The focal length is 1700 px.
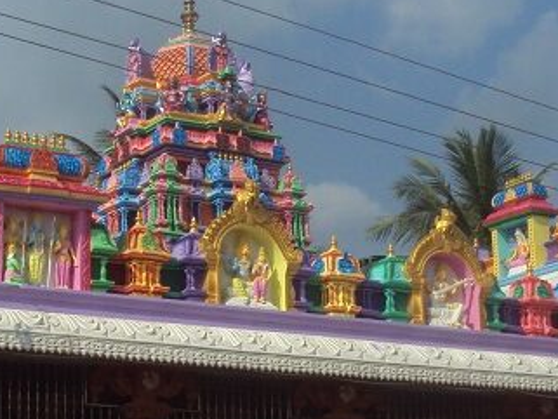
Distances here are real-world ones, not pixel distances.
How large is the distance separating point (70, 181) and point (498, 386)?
5.36 metres

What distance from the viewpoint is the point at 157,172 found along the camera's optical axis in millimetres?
32909

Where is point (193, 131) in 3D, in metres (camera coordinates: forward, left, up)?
(35.94, 1.80, 1.65)

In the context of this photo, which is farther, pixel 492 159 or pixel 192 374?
pixel 492 159

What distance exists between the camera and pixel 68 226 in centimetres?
1859

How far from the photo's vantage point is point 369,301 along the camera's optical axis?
68.6 feet

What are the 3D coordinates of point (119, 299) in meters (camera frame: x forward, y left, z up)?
(18.04, 1.70, -0.96)

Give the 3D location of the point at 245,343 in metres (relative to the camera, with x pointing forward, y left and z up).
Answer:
(17.97, 0.35, -1.41)

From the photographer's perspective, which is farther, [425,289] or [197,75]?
[197,75]

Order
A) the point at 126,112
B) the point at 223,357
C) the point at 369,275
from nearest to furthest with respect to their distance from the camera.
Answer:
the point at 223,357 < the point at 369,275 < the point at 126,112

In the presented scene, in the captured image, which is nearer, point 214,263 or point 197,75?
point 214,263

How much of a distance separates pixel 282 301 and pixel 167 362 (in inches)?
116

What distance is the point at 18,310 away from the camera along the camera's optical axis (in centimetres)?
1720

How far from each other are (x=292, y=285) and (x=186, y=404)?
221 centimetres

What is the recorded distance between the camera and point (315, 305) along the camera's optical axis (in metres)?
20.4

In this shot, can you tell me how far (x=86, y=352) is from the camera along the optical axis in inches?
658

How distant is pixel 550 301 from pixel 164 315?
6.22m

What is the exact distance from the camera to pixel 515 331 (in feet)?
73.0

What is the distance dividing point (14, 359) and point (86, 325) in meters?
0.79

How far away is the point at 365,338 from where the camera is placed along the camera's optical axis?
64.8 feet

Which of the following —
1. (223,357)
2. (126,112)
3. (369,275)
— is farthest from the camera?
(126,112)

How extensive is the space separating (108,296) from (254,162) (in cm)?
1840

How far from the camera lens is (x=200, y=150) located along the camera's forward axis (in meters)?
35.5
